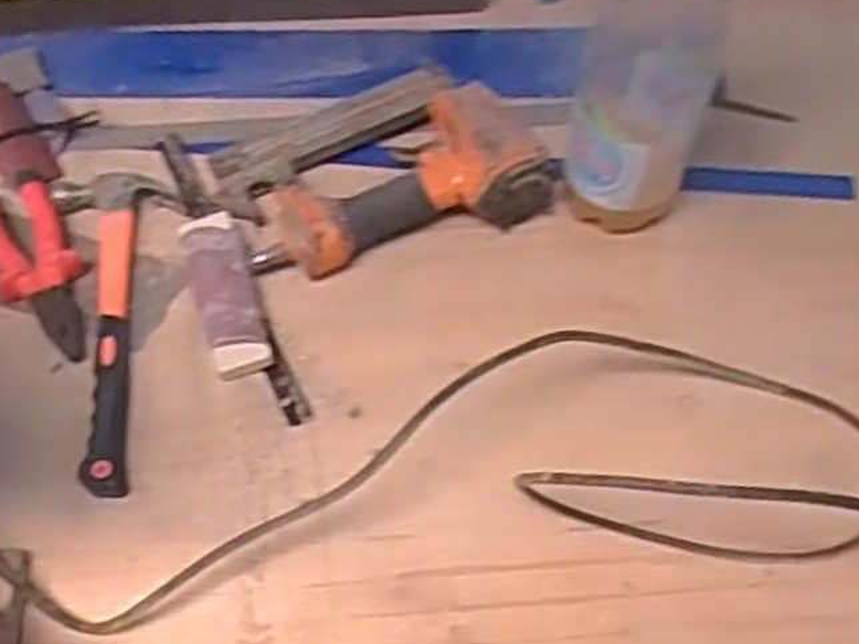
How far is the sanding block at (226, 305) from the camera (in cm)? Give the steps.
Edges: (206, 215), (245, 375)
True size ≈ 12.1 cm
Apparent size = √((245 - 206)² + (375 - 215)²) = 165 px
Focal length ≈ 1030 px
Depth = focal length · true size / apparent size = 1030 · 12.1 / 165 = 75.5 cm
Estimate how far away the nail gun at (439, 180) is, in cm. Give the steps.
Edges: (255, 266), (547, 150)
True size ≈ 24.1 cm
Apparent size = √((547 - 255)² + (266 - 150)²) = 314 px
Depth = focal length · true size / apparent size = 1030 · 24.1 / 314 = 79.1 cm
